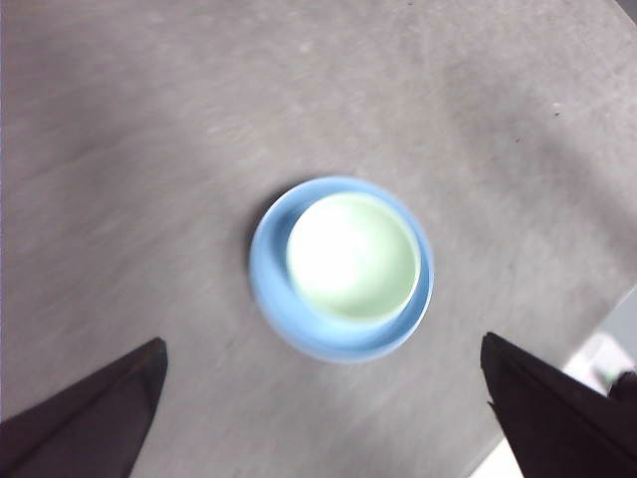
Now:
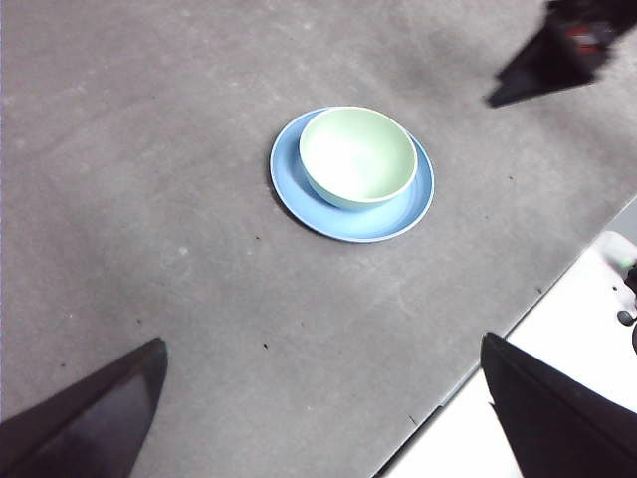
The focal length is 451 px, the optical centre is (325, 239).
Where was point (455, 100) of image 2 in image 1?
[463, 161]
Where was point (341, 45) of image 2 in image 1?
[344, 79]
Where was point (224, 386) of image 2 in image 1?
out of view
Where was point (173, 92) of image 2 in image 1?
[140, 139]
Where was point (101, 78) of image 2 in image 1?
[49, 115]
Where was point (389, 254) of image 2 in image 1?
[375, 363]
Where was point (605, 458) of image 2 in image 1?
on the gripper
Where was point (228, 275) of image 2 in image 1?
[197, 393]
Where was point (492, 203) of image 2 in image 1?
[488, 299]
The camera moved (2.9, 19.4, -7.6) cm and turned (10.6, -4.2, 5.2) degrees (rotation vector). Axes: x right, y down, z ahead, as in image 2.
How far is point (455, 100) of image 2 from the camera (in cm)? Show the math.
Match in image 1: (463, 161)
Lens distortion: small
With the camera's turn undone = (463, 161) rotated by (-10.6, 4.2, -5.2) degrees = (493, 231)
Parallax in y = 231 − 100 = 131 px
Pixels from centre = 231 − 239 = -8 px
Depth = (focal length × move down − pixels from centre × move ahead) / parallax = (451 × 19.4 − (-8) × (-7.6)) / 131 = (8749.4 − 60.8) / 131 = 8688.6 / 131 = 66.3 cm
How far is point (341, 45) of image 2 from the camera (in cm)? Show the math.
Match in image 1: (344, 79)
Lens distortion: small
With the camera's turn undone = (344, 79) rotated by (-10.6, 4.2, -5.2) degrees = (365, 165)
Parallax in y = 165 − 45 = 120 px
Pixels from centre = 165 − 239 = -74 px
Depth = (focal length × move down − pixels from centre × move ahead) / parallax = (451 × 19.4 − (-74) × (-7.6)) / 120 = (8749.4 − 562.4) / 120 = 8187 / 120 = 68.2 cm
